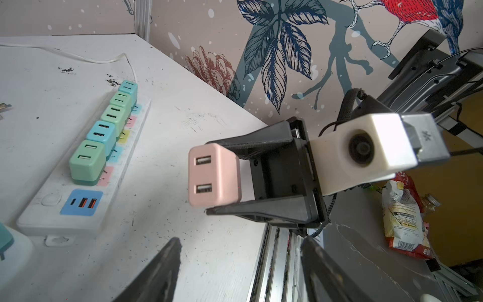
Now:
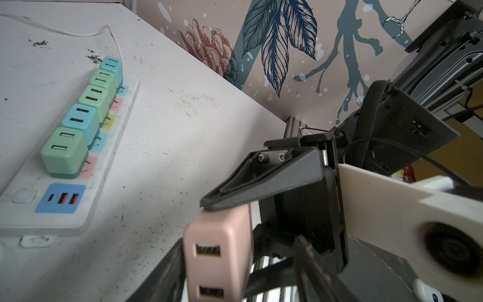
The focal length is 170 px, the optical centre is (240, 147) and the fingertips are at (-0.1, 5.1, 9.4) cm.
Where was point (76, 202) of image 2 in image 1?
[94, 206]
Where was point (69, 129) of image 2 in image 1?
[93, 142]
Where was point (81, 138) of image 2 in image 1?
[102, 149]
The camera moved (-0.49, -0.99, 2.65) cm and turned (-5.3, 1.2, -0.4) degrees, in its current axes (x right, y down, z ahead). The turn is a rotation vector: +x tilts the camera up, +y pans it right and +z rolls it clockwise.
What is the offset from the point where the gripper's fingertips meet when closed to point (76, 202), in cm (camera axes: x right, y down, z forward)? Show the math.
Match in image 1: (94, 206)
Lens distortion: small
Without the rotation = (94, 206) rotated by (5.3, -1.2, 0.4) degrees = (91, 189)
Disparity in x = 91 - 76 = 15 px
Pixels from centre = 91 - 240 = -149 px
Depth = (focal length * move right - pixels from centre * move ahead) / disparity = (170 * (-0.49) - (-149) * 2.65) / 15 = (-83.3 - (-394.85)) / 15 = 311.55 / 15 = 20.8 cm
Right of the camera: about -20.2 cm
Down from the camera: about 6.3 cm
From the fingertips = (right, down, depth) - fingertips = (-20.2, 6.3, 20.8) - (-0.1, 5.1, 9.4) = (-20.1, 1.2, 11.4) cm
If I closed now, would that point be between the fingertips? no
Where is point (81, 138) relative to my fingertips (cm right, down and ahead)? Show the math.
Match in image 1: (102, 149)
Lens distortion: small
Without the rotation = (102, 149) rotated by (5.3, -1.2, 0.4) degrees = (96, 132)
Disparity in x = 96 - 81 = 15 px
Pixels from centre = 96 - 240 = -144 px
Depth = (focal length * move right - pixels from centre * move ahead) / disparity = (170 * (-0.49) - (-144) * 2.65) / 15 = (-83.3 - (-381.6)) / 15 = 298.3 / 15 = 19.9 cm
Right of the camera = (x - centre x) * depth / focal length = (81 - 240) * 19.9 / 170 = -18.6 cm
Down from the camera = (y - centre y) * depth / focal length = (138 - 147) * 19.9 / 170 = -1.1 cm
From the fingertips = (right, down, depth) - fingertips = (-18.6, -1.1, 19.9) - (-0.1, 5.1, 9.4) = (-18.5, -6.2, 10.5) cm
If I closed now, would that point be between the fingertips? no
